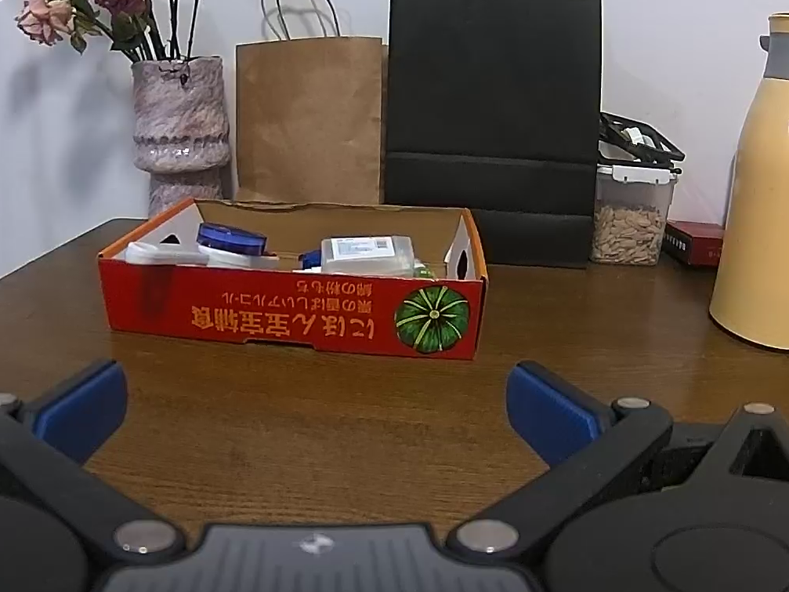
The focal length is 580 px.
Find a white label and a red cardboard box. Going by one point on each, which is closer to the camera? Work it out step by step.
White label: pixel (376, 247), depth: about 52.8 cm
Red cardboard box: pixel (419, 317), depth: about 44.5 cm
Depths: 44.5 < 52.8
Closer: red cardboard box
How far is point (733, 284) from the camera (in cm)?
45.7
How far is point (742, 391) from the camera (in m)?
0.37
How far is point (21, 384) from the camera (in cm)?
40.6
